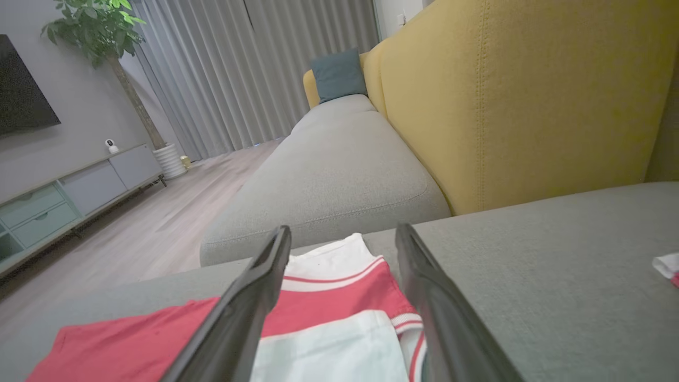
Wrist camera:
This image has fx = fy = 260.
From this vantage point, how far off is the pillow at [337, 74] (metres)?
2.435 metres or so.
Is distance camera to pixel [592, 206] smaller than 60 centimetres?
yes
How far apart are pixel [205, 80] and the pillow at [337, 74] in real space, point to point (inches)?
About 77.7 inches, straight-line.
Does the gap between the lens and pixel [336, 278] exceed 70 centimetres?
no
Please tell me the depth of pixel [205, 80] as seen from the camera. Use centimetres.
Depth: 332.8 centimetres.
